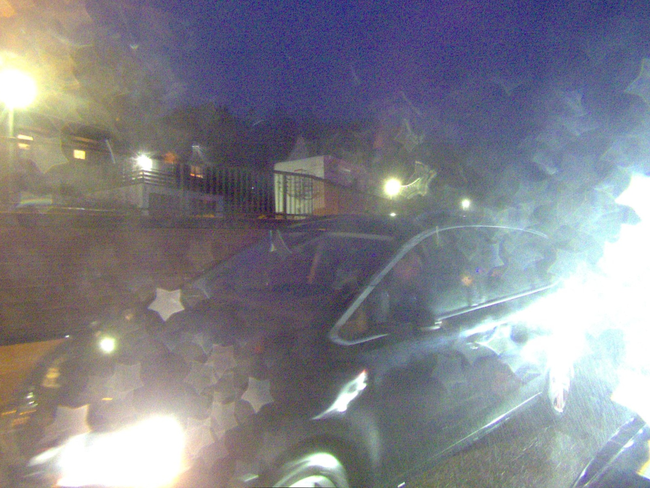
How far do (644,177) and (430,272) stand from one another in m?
69.3

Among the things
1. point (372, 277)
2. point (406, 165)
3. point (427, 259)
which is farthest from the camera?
point (406, 165)

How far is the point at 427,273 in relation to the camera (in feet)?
10.0

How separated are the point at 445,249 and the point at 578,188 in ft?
92.2

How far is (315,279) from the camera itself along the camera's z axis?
3.86 meters

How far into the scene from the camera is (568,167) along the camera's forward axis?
30.5 m

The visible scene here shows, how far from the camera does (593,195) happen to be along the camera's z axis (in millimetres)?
25961

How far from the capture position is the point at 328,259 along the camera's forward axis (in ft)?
12.8

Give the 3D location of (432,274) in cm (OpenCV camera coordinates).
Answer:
(80, 22, 308)

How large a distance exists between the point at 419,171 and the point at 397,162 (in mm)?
3811

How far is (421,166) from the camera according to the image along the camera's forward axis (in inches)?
2668

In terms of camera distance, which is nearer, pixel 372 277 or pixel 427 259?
pixel 427 259

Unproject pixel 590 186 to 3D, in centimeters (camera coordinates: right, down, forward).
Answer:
(1627, -343, 2600)

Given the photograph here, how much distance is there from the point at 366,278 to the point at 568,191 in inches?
1102

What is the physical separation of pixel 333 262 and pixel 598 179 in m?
27.7

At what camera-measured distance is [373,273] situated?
338 cm

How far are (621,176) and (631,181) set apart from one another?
133 ft

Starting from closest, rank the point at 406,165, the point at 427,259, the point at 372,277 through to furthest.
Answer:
the point at 427,259 < the point at 372,277 < the point at 406,165

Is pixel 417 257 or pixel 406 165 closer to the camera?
pixel 417 257

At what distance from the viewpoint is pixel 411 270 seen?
118 inches

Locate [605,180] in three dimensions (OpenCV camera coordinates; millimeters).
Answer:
(16852, -3704, 25621)

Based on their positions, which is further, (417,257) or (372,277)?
(372,277)

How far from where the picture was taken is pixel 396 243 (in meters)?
2.31
